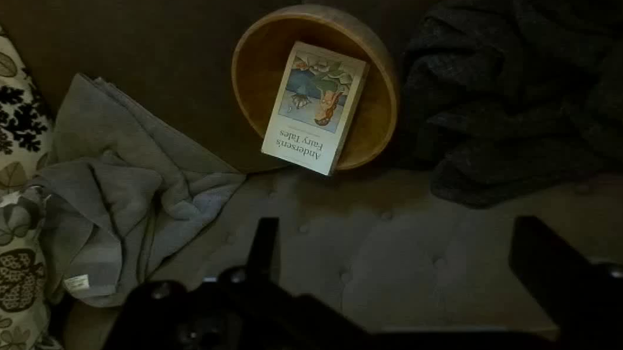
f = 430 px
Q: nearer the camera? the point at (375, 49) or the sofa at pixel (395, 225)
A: The point at (375, 49)
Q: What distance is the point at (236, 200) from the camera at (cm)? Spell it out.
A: Ninety-five centimetres
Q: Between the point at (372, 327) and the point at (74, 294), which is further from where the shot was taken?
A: The point at (74, 294)
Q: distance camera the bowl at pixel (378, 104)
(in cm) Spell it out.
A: Seventy centimetres
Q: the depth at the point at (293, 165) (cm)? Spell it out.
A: Ninety-five centimetres
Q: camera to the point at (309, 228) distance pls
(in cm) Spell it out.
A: Eighty-four centimetres
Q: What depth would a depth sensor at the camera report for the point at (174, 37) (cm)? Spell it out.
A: Seventy-nine centimetres
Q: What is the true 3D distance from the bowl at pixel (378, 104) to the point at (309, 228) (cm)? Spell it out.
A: Twenty-eight centimetres
